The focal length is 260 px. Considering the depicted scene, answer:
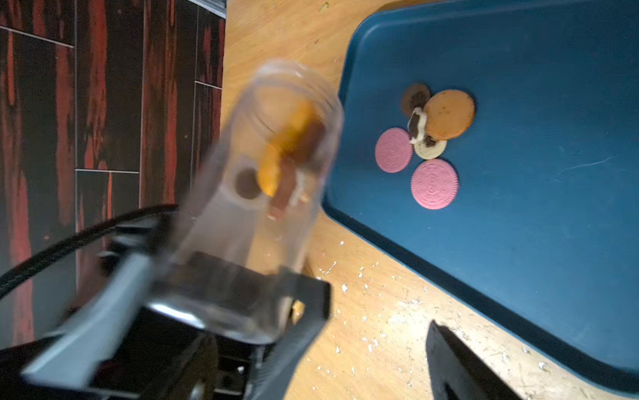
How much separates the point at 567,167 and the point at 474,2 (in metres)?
0.140

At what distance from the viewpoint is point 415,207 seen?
0.827 ft

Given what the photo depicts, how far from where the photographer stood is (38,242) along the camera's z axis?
0.527 m

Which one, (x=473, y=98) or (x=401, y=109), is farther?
(x=401, y=109)

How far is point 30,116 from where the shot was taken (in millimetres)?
489

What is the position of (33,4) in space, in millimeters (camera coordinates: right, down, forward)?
(-525, -333, 468)

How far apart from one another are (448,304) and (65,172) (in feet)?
2.375

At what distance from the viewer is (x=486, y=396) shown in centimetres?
6.8

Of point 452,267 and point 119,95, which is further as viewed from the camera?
point 119,95

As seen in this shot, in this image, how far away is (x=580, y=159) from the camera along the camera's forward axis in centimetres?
16.6

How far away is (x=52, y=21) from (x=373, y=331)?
755 mm

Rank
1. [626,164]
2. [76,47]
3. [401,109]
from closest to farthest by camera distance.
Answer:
[626,164]
[401,109]
[76,47]

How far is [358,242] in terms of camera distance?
1.019 ft

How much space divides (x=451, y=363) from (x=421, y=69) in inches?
9.35

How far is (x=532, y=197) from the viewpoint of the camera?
0.185 meters

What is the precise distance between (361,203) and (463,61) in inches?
6.21

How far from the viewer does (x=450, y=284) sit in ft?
0.737

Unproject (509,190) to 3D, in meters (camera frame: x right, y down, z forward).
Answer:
(0.143, -0.007, 0.195)

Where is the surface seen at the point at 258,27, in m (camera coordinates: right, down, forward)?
(-0.116, -0.306, 0.487)

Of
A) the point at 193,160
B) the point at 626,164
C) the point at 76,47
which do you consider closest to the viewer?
the point at 626,164

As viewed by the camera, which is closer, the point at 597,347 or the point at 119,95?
the point at 597,347

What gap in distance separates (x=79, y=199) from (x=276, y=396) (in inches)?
26.05

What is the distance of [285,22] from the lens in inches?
16.47
